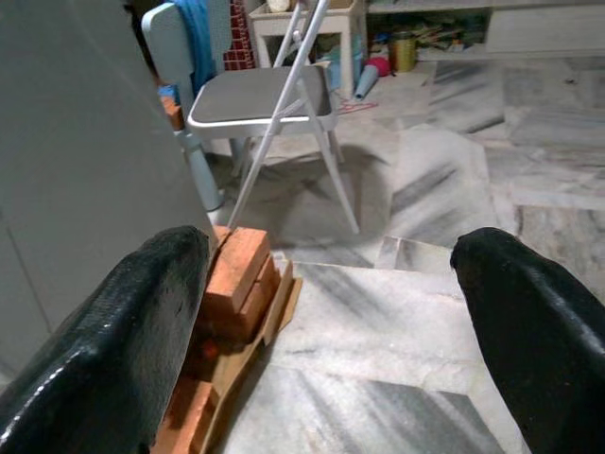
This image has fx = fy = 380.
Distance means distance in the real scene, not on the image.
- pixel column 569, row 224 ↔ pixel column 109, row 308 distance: 133 centimetres
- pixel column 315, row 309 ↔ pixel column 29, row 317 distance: 68 centimetres
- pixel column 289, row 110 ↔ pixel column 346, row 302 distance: 51 centimetres
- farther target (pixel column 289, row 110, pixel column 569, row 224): Pixel column 569, row 224
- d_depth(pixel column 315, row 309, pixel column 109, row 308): 95 centimetres
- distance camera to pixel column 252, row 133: 97 centimetres
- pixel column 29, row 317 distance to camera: 45 centimetres
